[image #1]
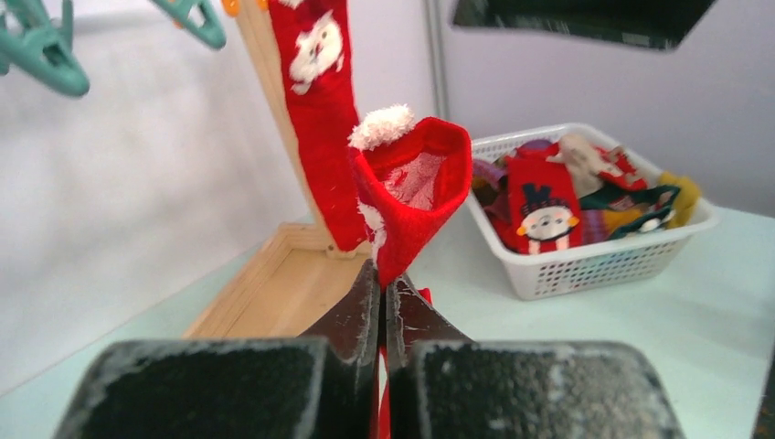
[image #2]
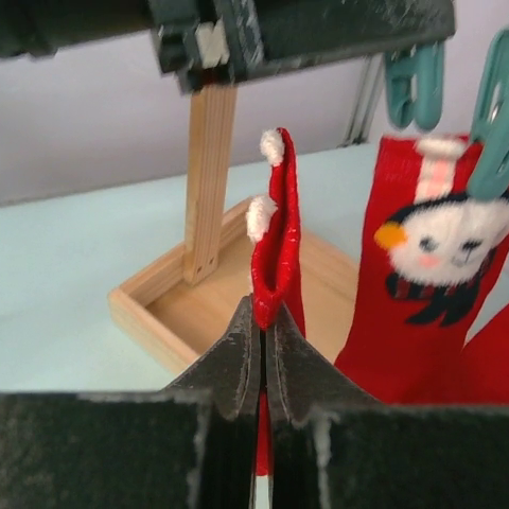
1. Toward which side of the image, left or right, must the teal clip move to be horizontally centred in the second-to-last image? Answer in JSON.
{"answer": "right"}
